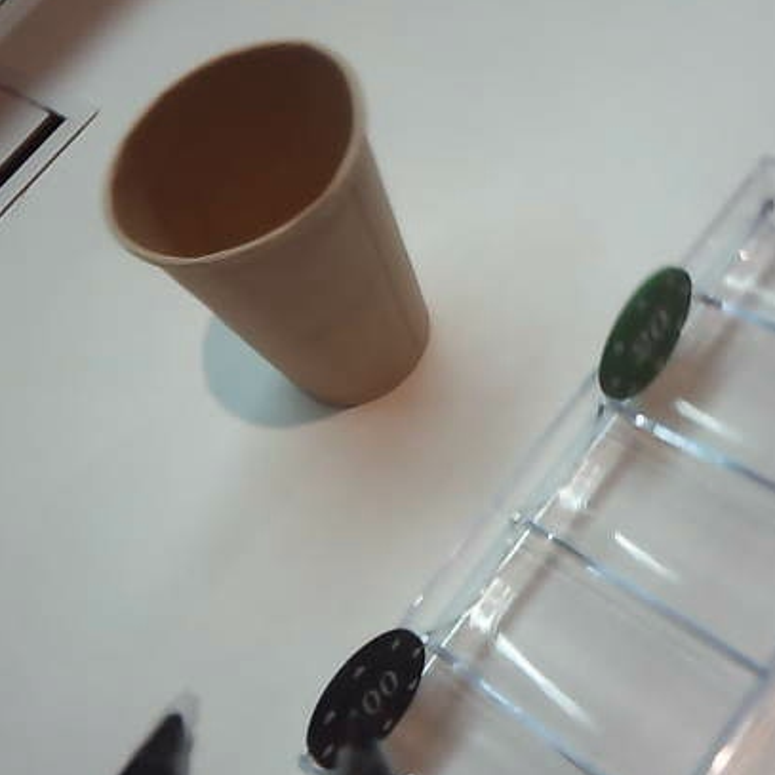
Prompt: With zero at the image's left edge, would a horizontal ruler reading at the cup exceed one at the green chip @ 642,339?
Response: No.

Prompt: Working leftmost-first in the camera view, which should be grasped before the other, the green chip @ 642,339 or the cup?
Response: The cup.

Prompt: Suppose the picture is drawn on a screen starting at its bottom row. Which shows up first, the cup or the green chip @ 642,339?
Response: The green chip.

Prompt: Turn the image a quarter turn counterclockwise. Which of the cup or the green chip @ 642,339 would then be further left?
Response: The cup.

